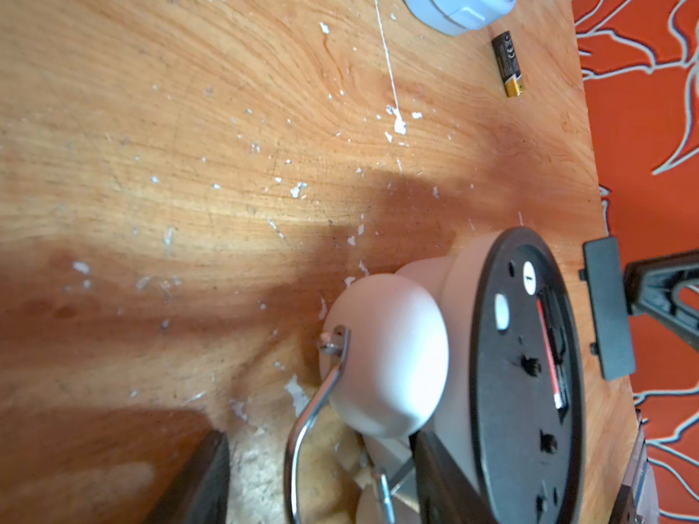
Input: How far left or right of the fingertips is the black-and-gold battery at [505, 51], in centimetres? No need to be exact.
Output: It's 15 cm to the right.
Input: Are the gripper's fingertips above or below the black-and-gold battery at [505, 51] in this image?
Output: In the image, the gripper's fingertips are below the black-and-gold battery at [505, 51].
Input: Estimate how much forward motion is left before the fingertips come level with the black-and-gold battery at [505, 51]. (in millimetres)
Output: Roughly 269 mm.
